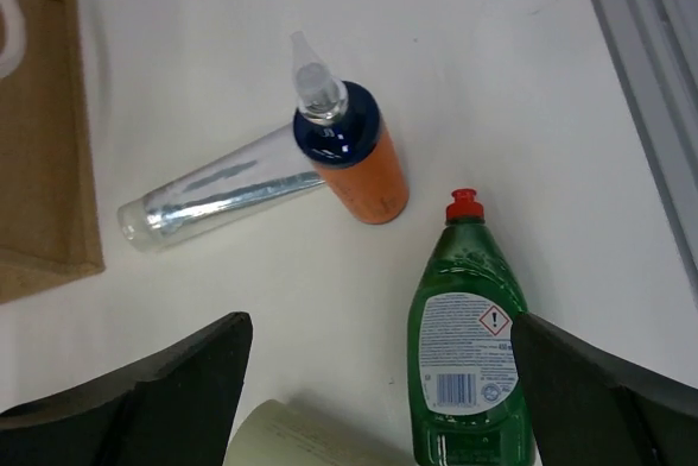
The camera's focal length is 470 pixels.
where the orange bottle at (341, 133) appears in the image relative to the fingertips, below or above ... above
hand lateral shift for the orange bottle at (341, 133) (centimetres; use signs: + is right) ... -2.3
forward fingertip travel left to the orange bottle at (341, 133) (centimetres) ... 14.7
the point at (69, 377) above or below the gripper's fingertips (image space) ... below
